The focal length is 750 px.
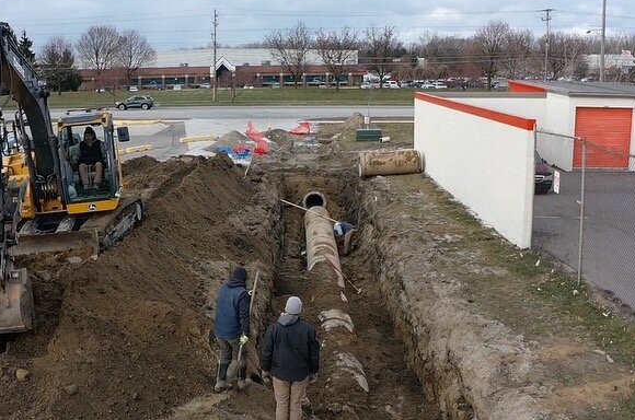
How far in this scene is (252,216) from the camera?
21.2 metres

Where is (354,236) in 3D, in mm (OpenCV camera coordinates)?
(1066, 787, 22126)

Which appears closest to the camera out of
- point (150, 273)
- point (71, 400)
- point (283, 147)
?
point (71, 400)

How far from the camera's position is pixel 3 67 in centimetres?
1156

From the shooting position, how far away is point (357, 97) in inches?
2881

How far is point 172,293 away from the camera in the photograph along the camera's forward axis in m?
13.0

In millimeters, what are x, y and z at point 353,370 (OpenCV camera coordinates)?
(575, 2606, 12231)

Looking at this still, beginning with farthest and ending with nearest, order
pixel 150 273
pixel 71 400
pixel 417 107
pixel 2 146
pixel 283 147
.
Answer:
pixel 283 147 > pixel 417 107 > pixel 150 273 > pixel 2 146 > pixel 71 400

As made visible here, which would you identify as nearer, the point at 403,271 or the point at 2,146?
the point at 2,146

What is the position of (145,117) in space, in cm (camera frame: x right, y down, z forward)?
(-1289, -692, 5573)

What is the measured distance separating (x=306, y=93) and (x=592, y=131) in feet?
178

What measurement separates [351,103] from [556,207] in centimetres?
4868

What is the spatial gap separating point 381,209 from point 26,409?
13819 mm

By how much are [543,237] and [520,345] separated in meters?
5.47

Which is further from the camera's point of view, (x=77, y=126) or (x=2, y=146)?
(x=77, y=126)

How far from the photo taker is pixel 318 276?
17.5 m

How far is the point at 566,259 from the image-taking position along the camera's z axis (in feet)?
46.4

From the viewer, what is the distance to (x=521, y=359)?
10294 mm

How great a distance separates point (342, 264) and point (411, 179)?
22.2 ft

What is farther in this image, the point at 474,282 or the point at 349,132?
the point at 349,132

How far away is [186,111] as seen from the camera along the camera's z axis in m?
60.9

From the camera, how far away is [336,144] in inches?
1397

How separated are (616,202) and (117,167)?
11.5m
